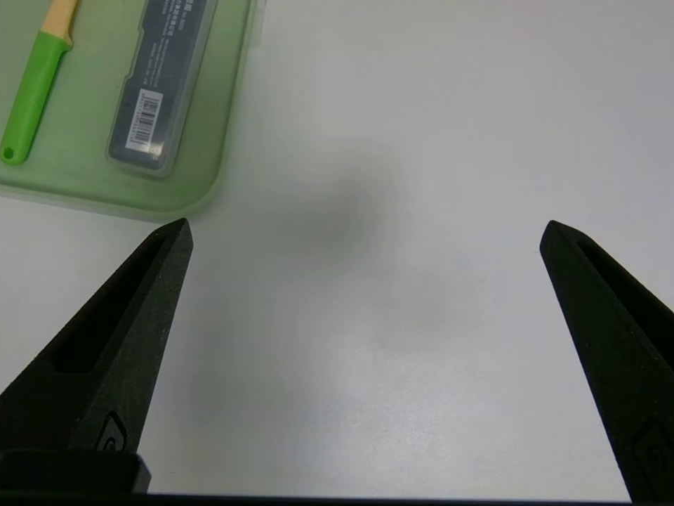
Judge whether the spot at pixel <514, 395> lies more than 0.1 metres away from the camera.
Yes.
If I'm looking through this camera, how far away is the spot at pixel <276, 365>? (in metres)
It's about 0.263 metres away.
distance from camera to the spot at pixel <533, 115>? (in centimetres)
Close to 27.8 centimetres.
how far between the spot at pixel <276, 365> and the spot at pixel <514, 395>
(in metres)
Around 0.140 metres.
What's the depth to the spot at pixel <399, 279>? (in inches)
Close to 10.6 inches.
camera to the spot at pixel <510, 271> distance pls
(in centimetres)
27.2 centimetres or so.
